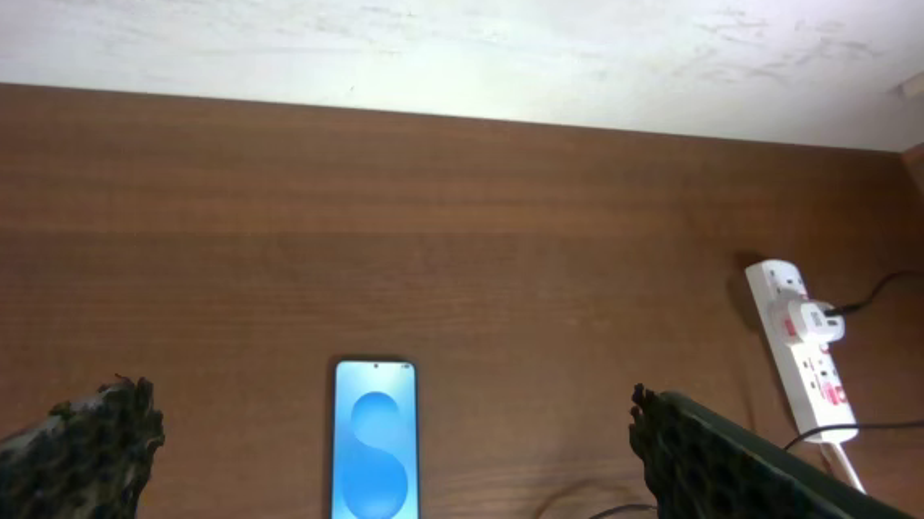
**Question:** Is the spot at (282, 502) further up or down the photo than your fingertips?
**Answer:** Down

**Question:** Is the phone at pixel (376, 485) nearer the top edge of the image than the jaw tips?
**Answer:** No

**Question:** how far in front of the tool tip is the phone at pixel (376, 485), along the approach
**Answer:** Around 22.8 cm

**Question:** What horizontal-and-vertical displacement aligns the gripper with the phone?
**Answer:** Left: 2.5 cm, down: 31.4 cm

